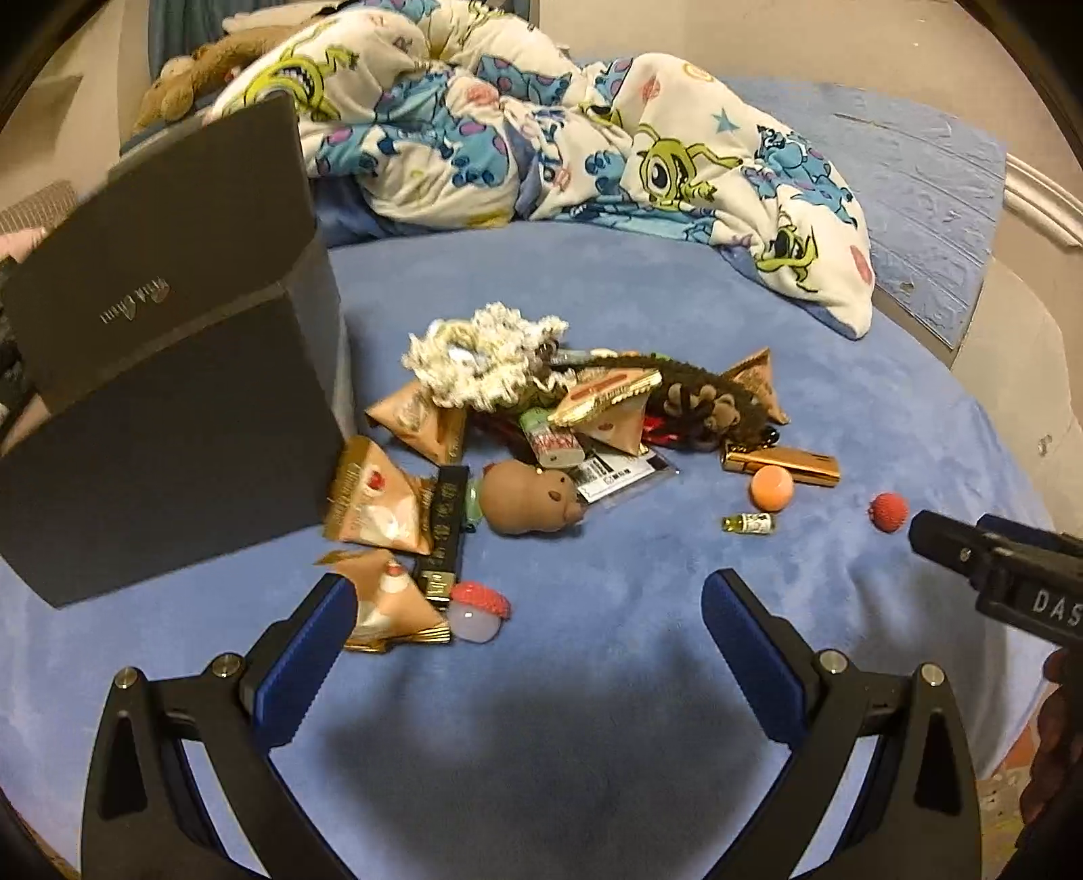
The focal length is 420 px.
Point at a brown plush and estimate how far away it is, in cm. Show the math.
Location: (520, 499)
Edge pixels: (479, 497), (576, 497)
Apparent size = 576 − 479 = 97 px
Actual size ≈ 4.3 cm
Distance from the camera = focal length × actual size ÷ apparent size = 420 × 4.3 ÷ 97 = 18.6 cm
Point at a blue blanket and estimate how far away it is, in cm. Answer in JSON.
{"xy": [595, 744], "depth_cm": 12.6}
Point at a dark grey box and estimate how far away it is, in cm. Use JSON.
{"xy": [201, 343], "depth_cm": 11.8}
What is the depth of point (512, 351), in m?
0.220
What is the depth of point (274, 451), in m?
0.162
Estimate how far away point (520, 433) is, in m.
0.227
